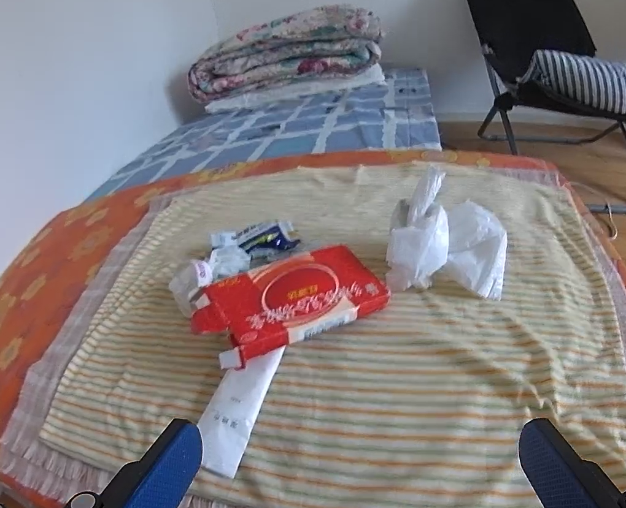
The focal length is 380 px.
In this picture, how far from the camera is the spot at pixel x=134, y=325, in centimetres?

Close to 36.9 cm.

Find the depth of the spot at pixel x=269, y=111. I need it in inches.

That's 47.6 in.

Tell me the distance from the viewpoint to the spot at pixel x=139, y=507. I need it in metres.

0.066 m, roughly.

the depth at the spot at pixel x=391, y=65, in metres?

1.648 m, roughly.

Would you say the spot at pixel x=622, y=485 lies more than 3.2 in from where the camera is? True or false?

True

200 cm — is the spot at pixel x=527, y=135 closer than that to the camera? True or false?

True

